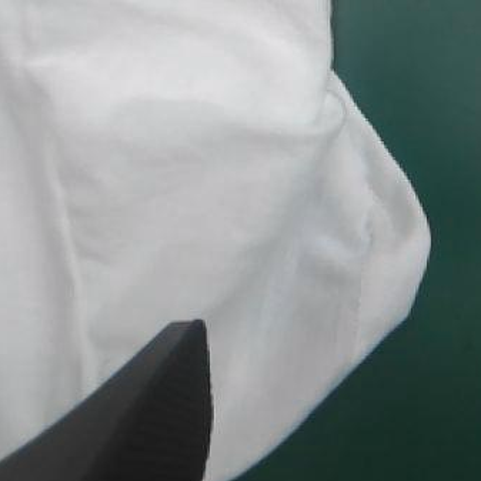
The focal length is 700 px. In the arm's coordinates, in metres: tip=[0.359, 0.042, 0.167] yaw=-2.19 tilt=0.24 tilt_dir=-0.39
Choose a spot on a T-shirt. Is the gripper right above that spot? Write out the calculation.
T-shirt: at (96, 89)
Spot straight below the gripper: (356, 261)
Offset right in the picture ≈ -0.070 m
Offset up in the picture ≈ 0.047 m
Picture right, in the arm's axes = (cos(yaw), sin(yaw)) = (cos(-2.19), sin(-2.19)) = (-0.580, -0.814)
Picture up, in the arm's axes = (-sin(yaw), cos(yaw)) = (0.814, -0.580)
Move = offset right * picture right + offset up * picture up = -0.070 * (-0.580, -0.814) + 0.047 * (0.814, -0.580) = (0.079, 0.030) m
New position = tip + move = (0.359, 0.042) + (0.079, 0.030) = (0.438, 0.072) m
Length of the move = sqrt(0.079^2 + 0.030^2) = 0.085 m
Lined up (within 0.02 m)? 0.085 >= 0.02, so no
